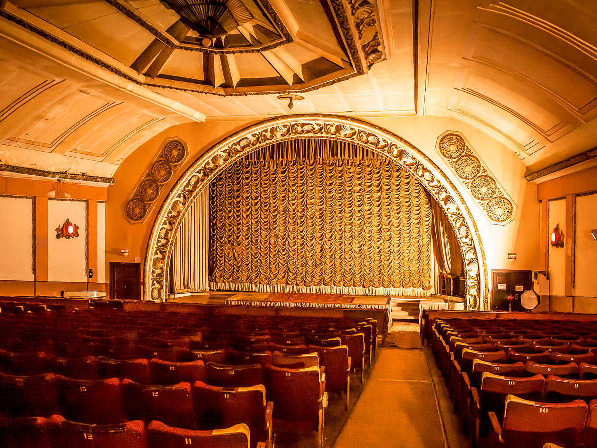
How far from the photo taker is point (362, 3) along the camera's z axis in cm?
650

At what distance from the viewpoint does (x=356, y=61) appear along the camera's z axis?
8.30 meters

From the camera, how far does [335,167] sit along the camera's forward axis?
16.6 meters

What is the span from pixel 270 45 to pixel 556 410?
6974mm

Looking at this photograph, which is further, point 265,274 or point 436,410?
point 265,274

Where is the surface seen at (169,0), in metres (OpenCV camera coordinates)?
(-1.78, -3.08, 6.72)

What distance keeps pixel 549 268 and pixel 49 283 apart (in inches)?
502

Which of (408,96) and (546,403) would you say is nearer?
(546,403)

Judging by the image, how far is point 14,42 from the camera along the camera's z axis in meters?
7.56

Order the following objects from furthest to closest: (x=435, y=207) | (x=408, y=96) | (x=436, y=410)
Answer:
(x=435, y=207) → (x=408, y=96) → (x=436, y=410)

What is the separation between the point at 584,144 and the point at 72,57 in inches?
368

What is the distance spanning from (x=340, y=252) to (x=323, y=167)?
2.97 m

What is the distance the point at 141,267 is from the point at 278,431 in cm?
1132

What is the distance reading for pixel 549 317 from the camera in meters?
9.09

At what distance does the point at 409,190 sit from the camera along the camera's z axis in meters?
15.9

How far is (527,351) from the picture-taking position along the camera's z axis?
14.5ft

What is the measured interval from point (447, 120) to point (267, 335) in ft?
30.6

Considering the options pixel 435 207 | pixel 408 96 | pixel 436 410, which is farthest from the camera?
pixel 435 207

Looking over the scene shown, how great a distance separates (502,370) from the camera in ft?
11.4

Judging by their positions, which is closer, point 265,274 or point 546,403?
point 546,403

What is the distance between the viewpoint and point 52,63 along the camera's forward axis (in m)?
8.61

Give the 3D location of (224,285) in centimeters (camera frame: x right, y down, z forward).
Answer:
(-267, 223, 1750)

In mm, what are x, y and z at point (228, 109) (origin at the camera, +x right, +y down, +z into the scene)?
(-1804, -2975, 12602)
